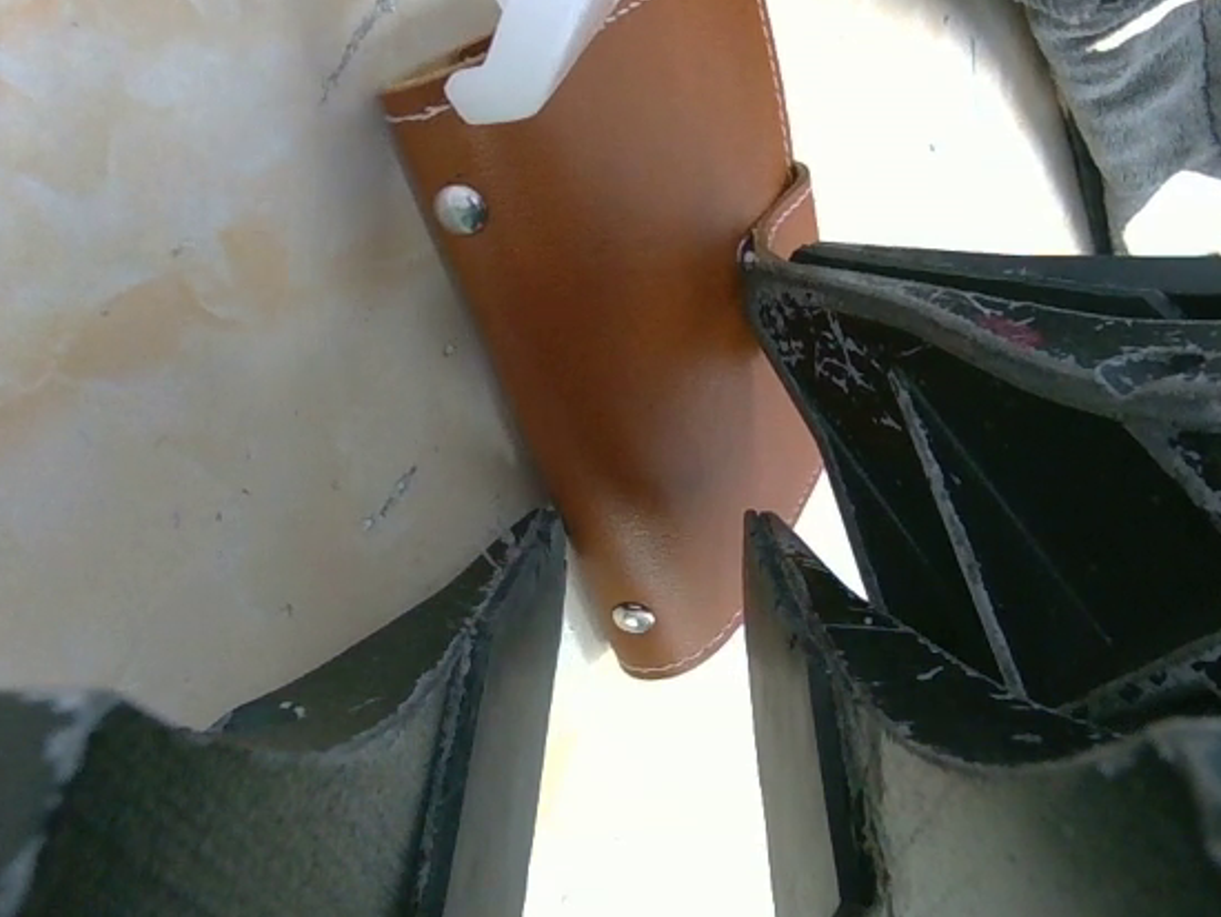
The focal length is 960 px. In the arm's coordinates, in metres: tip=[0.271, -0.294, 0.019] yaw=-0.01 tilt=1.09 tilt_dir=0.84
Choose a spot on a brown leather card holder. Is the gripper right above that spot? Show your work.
Brown leather card holder: at (596, 203)
Spot straight below the gripper: (641, 532)
Error right in the image ≈ -0.013 m
Error up in the image ≈ 0.050 m
Image right, in the arm's axes = (cos(yaw), sin(yaw)) = (cos(-0.01), sin(-0.01)) = (1.000, -0.010)
Image up, in the arm's axes = (-sin(yaw), cos(yaw)) = (0.010, 1.000)
Move = error right × image right + error up × image up = -0.013 × (1.000, -0.010) + 0.050 × (0.010, 1.000) = (-0.012, 0.050) m
New position = tip + move = (0.271, -0.294) + (-0.012, 0.050) = (0.259, -0.244) m
Distance to move = √((-0.012)² + 0.050²) = 0.051 m
Lined up (within 0.02 m)? 0.051 ≥ 0.02, so no
